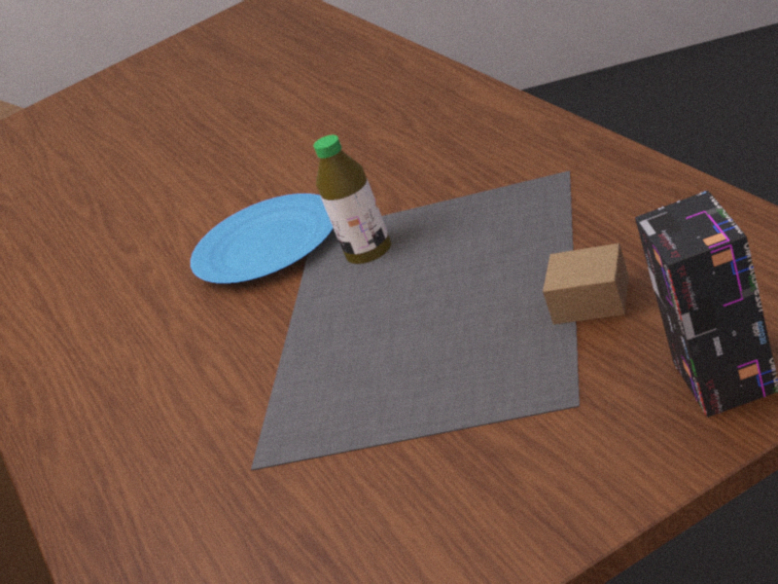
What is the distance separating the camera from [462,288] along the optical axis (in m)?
1.471

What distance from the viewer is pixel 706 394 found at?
1.156 metres

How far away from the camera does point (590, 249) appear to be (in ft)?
4.494

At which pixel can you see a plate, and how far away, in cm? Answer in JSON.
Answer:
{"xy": [262, 238], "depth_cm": 171.7}

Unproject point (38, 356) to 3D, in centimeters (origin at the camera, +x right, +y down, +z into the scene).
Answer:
(-43.8, 8.1, 166.3)

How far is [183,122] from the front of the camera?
2162 mm

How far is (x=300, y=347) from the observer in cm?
147.8

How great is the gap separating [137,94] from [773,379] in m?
1.477

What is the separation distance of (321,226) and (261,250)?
84 mm

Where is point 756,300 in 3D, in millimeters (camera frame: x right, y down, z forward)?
(308, 7, 1115)

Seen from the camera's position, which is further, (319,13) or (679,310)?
(319,13)

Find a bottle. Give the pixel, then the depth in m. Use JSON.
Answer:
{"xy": [350, 203], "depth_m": 1.544}

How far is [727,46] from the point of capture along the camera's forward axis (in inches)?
151.52

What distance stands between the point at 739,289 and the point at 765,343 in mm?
63

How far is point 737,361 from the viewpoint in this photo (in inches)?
45.03

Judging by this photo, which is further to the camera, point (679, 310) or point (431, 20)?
point (431, 20)

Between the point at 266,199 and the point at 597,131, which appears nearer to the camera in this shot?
the point at 597,131

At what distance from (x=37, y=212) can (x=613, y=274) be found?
1061 mm

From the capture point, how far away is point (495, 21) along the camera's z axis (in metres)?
3.944
